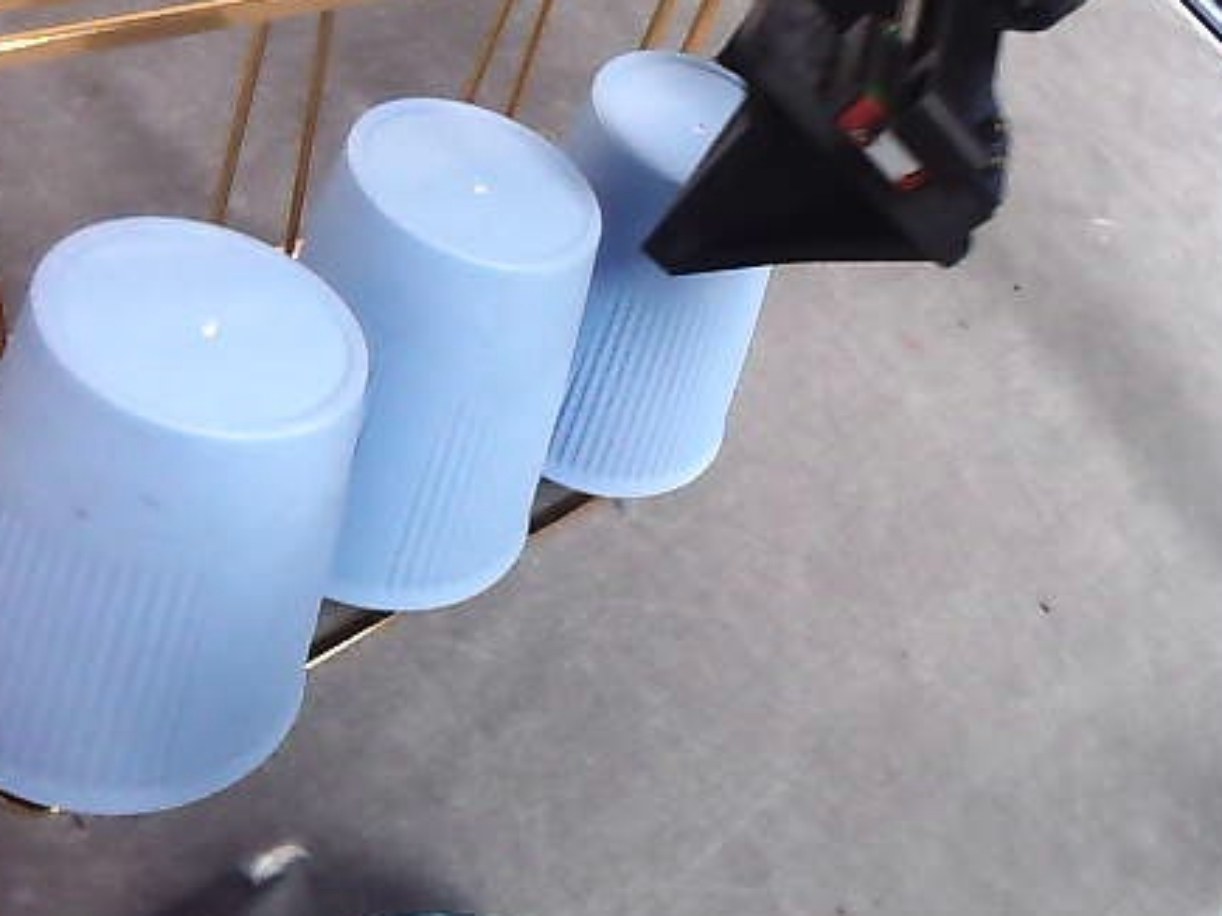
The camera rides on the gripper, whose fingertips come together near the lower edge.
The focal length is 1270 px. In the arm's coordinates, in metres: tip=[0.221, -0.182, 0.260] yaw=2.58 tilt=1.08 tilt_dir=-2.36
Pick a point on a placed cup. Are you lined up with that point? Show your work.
Placed cup: pixel (113, 613)
Where the gripper would land if lowered straight down: below the image
Gap right in the image ≈ -0.087 m
Gap up in the image ≈ 0.091 m
Image right, in the arm's axes = (cos(yaw), sin(yaw)) = (cos(2.58), sin(2.58)) = (-0.846, 0.533)
Image up, in the arm's axes = (-sin(yaw), cos(yaw)) = (-0.533, -0.846)
Move = gap right · image right + gap up · image up = -0.087 · (-0.846, 0.533) + 0.091 · (-0.533, -0.846) = (0.025, -0.123) m
Target = tip + move = (0.221, -0.182) + (0.025, -0.123) = (0.246, -0.305) m
Length of the move = √(0.025² + (-0.123)²) = 0.126 m
Lined up (within 0.02 m)? 0.126 ≥ 0.02, so no
